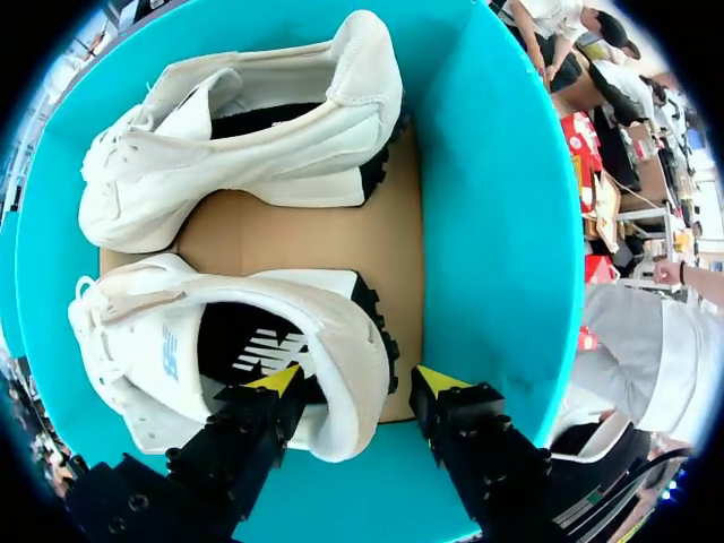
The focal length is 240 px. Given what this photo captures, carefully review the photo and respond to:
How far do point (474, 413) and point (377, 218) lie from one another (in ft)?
0.494

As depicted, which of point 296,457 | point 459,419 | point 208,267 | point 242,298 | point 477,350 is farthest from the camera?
point 208,267

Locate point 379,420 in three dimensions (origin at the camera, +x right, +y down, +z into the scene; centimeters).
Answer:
(1.8, 12.8, 18.7)

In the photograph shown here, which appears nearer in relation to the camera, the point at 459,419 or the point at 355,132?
the point at 459,419

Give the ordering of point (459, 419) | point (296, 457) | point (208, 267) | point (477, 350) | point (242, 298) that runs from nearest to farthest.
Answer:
1. point (459, 419)
2. point (242, 298)
3. point (477, 350)
4. point (296, 457)
5. point (208, 267)

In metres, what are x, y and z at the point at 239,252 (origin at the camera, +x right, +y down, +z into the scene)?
(-0.094, -0.019, 0.170)

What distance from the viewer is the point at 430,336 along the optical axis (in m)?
0.176

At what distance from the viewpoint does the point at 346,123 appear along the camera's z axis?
8.9 centimetres

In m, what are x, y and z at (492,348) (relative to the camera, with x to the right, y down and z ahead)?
(0.062, 0.034, 0.096)

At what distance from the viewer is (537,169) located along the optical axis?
0.062 metres

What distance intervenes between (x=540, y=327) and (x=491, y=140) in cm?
8.3

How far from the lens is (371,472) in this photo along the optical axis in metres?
0.123

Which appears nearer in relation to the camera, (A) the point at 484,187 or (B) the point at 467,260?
(A) the point at 484,187

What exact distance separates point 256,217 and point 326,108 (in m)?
0.116

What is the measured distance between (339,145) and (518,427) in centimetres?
15.3

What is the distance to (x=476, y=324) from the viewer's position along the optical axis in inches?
4.39

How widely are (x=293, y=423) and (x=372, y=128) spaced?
140 millimetres

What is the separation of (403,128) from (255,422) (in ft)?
0.740

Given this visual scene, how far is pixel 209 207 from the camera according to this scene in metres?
0.166

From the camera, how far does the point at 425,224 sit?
0.181 metres

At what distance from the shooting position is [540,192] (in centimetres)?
6.4

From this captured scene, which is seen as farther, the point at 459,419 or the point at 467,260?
the point at 467,260

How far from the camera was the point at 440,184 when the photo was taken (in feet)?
0.487
